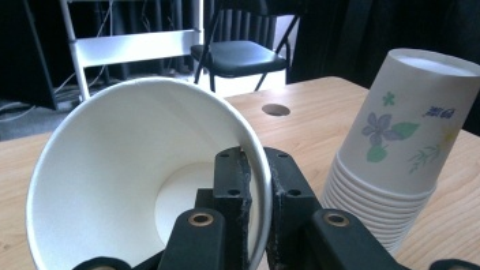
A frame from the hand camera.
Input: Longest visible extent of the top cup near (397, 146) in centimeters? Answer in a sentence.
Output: I'd put the top cup near (397, 146) at 9.5 cm.
